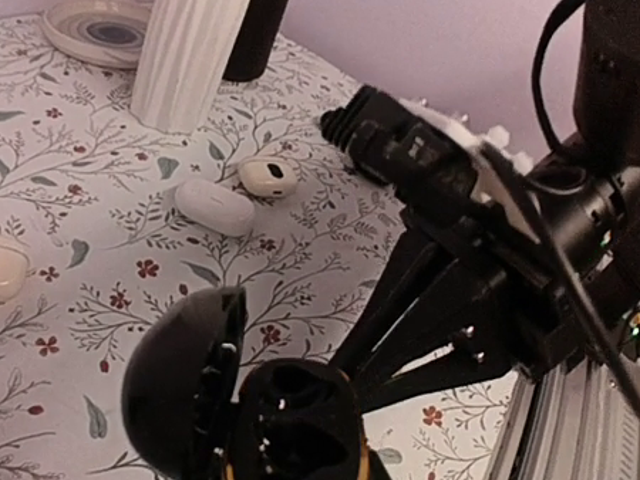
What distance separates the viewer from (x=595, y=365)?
0.461 meters

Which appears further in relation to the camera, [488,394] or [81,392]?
[488,394]

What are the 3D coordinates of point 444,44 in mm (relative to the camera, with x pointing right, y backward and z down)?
(202, -714, -308)

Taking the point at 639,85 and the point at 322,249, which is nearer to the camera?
the point at 639,85

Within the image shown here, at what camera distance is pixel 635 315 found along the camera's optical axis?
55.3 centimetres

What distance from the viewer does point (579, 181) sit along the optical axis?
0.195 metres

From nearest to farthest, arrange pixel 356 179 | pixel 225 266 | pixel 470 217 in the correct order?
pixel 470 217, pixel 225 266, pixel 356 179

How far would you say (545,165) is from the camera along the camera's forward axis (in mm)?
212

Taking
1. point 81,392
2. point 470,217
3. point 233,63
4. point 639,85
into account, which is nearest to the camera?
point 639,85

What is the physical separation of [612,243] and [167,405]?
20.7 centimetres

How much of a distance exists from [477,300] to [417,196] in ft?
0.164

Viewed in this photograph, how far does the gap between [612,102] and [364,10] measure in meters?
0.683

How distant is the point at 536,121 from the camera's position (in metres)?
0.688

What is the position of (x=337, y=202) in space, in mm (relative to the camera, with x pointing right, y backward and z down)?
(17, -475, -37)

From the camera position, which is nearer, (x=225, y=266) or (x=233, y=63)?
(x=225, y=266)

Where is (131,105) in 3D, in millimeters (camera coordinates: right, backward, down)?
(-183, -436, -131)

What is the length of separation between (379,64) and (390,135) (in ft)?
2.289

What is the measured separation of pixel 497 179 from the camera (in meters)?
0.162

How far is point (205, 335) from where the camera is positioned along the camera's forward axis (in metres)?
0.083

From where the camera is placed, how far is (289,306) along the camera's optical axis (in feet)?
1.148

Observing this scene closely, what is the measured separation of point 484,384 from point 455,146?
0.932ft

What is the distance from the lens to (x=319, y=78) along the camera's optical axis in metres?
0.694

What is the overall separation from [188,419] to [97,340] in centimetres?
22.3
